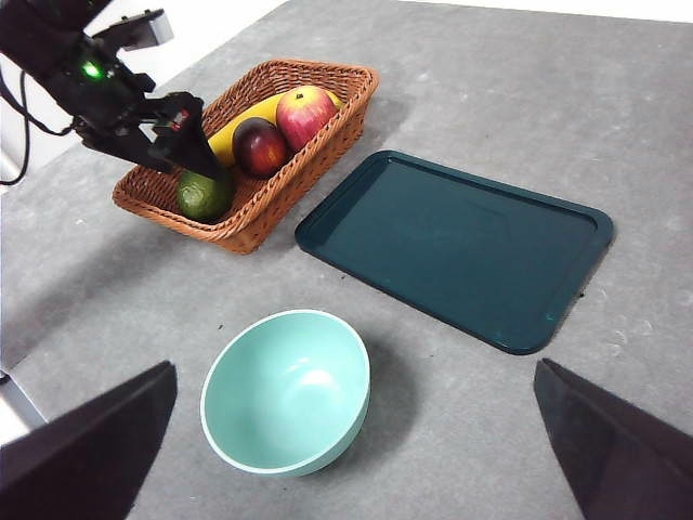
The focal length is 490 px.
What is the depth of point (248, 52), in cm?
84.2
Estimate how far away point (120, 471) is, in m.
0.10
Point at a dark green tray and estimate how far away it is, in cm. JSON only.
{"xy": [492, 257], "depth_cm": 43.1}
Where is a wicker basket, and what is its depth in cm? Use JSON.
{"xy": [145, 192], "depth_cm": 54.9}
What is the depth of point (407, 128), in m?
0.59
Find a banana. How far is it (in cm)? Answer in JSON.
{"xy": [265, 108], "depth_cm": 59.0}
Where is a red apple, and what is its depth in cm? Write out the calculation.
Pixel: (306, 107)
Edges: (282, 132), (324, 89)
Apparent size = √((324 - 282)² + (132 - 89)²) = 60 px
True size ≈ 6.6 cm
Depth = focal length × true size / apparent size = 490 × 6.6 / 60 = 53.9 cm
